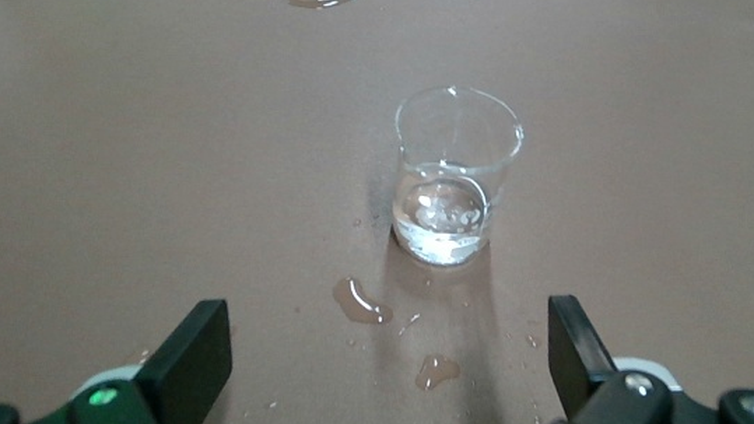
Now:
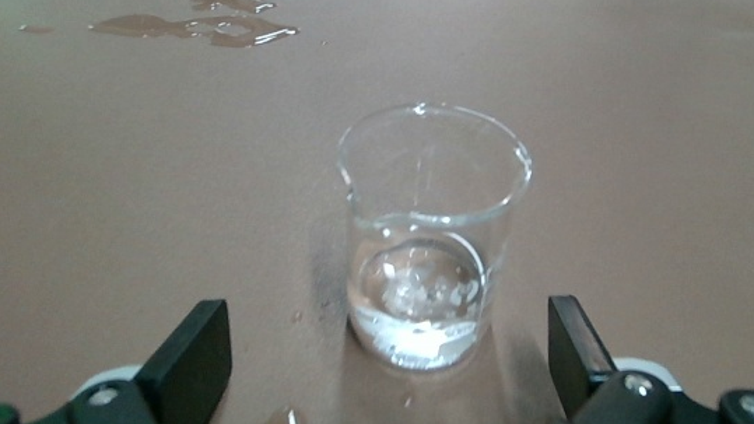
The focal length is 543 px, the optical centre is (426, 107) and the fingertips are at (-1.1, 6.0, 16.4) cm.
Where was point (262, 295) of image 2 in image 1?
[333, 207]
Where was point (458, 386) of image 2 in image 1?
[461, 277]
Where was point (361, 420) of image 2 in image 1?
[396, 289]
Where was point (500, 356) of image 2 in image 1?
[492, 263]
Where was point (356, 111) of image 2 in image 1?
[405, 73]
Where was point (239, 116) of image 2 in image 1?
[313, 71]
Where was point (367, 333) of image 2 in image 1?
[404, 237]
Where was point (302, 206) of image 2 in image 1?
[362, 146]
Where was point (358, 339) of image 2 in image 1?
[398, 241]
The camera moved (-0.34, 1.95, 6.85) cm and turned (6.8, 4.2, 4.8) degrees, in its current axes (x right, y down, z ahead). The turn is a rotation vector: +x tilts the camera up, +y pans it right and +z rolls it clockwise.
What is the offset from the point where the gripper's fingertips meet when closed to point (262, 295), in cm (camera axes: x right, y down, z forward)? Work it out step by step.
In image 1: (333, 207)
Lens distortion: small
Corrected for the turn = (333, 207) rotated by (-6.8, -4.2, -4.8) degrees = (300, 287)
Disparity in x = 300 - 262 = 38 px
Pixels from centre = 300 - 426 = -126 px
Depth = (focal length * move right - pixels from centre * move ahead) / disparity = (543 * (-0.34) - (-126) * 6.85) / 38 = (-184.62 - (-863.1)) / 38 = 678.48 / 38 = 17.9 cm
Right of the camera = (x - centre x) * depth / focal length = (262 - 426) * 17.9 / 543 = -5.4 cm
Down from the camera = (y - centre y) * depth / focal length = (295 - 107) * 17.9 / 543 = 6.2 cm
From the fingertips = (right, down, depth) - fingertips = (-5.4, 6.2, 17.9) - (-1.1, 6.0, 16.4) = (-4.3, 0.2, 1.5) cm
Would the fingertips close on that exact spot? maybe
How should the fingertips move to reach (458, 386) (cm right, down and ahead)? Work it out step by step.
In image 1: (461, 277)
Lens distortion: small
Corrected for the turn = (461, 277) rotated by (-6.8, -4.2, -4.8) degrees = (439, 348)
Disparity in y = 348 - 386 = -38 px
Pixels from centre = 348 - 107 = 241 px
Depth = (focal length * move down - pixels from centre * move ahead) / disparity = (543 * 1.95 - 241 * 6.85) / (-38) = (1058.85 - 1650.85) / (-38) = -592 / (-38) = 15.6 cm
Right of the camera = (x - centre x) * depth / focal length = (458 - 426) * 15.6 / 543 = 0.9 cm
Down from the camera = (y - centre y) * depth / focal length = (386 - 107) * 15.6 / 543 = 8.0 cm
From the fingertips = (right, down, depth) - fingertips = (0.9, 8.0, 15.6) - (-1.1, 6.0, 16.4) = (2.0, 2.0, -0.8) cm
Would the fingertips close on that exact spot? no
